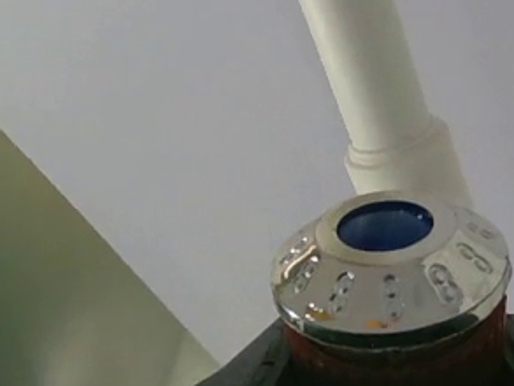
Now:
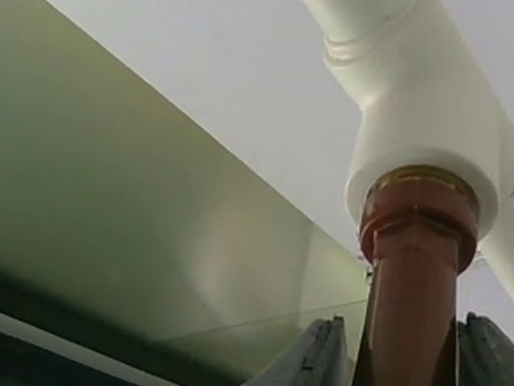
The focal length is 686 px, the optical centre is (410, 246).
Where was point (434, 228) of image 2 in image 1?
moved
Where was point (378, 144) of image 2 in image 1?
moved
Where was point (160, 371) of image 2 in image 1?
out of view
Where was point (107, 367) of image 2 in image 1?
out of view
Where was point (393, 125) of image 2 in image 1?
moved
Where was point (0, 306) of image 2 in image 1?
out of view
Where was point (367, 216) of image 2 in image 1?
moved
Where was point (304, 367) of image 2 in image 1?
on the gripper
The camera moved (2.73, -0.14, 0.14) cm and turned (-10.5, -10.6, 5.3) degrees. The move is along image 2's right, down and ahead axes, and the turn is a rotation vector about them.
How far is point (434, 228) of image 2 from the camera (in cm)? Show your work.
Match in image 1: it moved, so can't triangulate
Depth ≈ 15.2 cm
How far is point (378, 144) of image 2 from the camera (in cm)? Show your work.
Match in image 1: it moved, so can't triangulate
Depth ≈ 16.3 cm
